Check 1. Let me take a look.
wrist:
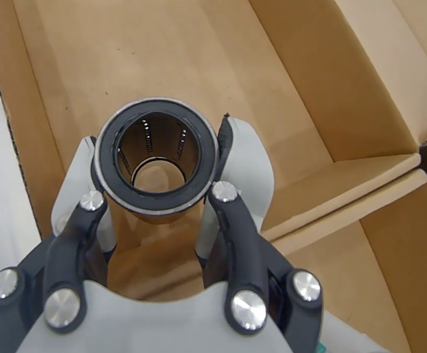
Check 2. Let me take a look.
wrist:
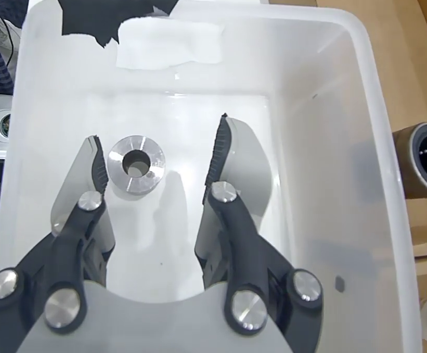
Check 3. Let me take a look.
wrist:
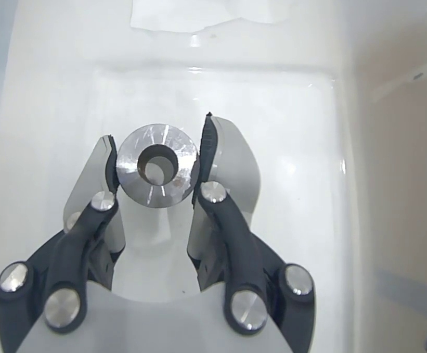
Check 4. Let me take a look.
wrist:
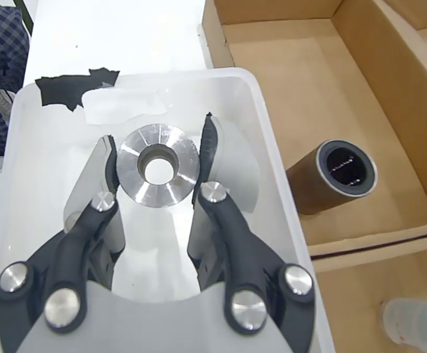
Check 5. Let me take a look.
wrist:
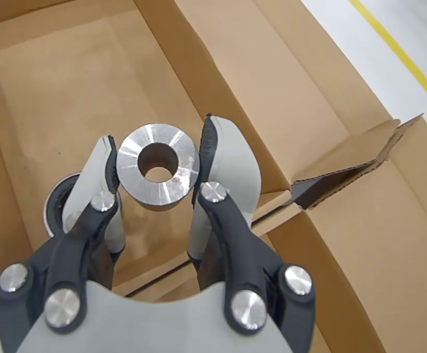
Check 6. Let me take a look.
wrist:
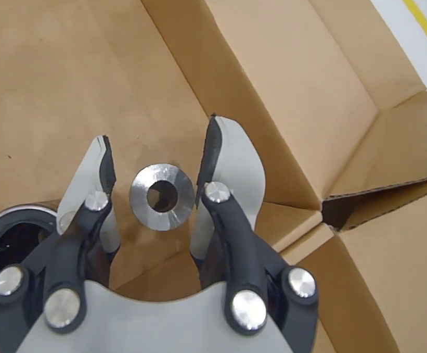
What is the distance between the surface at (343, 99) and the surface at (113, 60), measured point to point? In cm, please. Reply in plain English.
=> Around 20.1 cm, point to point.
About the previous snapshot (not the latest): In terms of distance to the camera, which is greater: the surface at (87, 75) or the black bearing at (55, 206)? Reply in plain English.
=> The surface at (87, 75) is deeper.
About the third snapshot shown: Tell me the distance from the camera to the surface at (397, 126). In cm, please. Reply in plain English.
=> I'd say 15.1 cm.
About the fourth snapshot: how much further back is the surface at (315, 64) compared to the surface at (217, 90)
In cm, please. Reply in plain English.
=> About 12.8 cm further away.
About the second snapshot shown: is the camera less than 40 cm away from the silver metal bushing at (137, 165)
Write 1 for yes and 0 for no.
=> 1
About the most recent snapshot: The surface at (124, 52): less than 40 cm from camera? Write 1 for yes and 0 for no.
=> 1
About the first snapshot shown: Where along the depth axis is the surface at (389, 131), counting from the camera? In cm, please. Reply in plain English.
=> Estimated at 16.8 cm.
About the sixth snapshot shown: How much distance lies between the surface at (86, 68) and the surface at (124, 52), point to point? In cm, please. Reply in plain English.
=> I get 3.4 cm.
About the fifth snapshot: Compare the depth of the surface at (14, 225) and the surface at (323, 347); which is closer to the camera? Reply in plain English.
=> The surface at (14, 225), by the look of it.
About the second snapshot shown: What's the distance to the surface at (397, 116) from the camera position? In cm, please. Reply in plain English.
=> Its depth is about 26.9 cm.
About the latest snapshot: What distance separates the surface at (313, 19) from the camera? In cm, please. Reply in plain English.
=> Close to 26.1 cm.
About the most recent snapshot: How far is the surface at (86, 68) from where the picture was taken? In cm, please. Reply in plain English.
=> The surface at (86, 68) sits about 17.4 cm away.
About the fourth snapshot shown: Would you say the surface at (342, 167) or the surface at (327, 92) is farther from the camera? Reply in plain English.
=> I'd go with the surface at (327, 92).
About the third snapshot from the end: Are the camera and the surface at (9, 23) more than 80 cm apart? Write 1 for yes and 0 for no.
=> 0
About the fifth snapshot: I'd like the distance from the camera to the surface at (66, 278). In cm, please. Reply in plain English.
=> It's about 6.2 cm away.
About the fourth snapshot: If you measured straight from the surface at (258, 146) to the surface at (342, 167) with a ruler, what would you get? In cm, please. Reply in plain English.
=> My estimate is 8.1 cm.
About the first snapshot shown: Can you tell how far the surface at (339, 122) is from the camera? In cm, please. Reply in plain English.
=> About 19.6 cm.
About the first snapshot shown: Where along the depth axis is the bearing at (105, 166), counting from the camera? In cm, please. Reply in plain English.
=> About 9.8 cm.
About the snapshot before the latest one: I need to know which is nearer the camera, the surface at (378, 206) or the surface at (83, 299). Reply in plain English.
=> The surface at (83, 299) is in front.
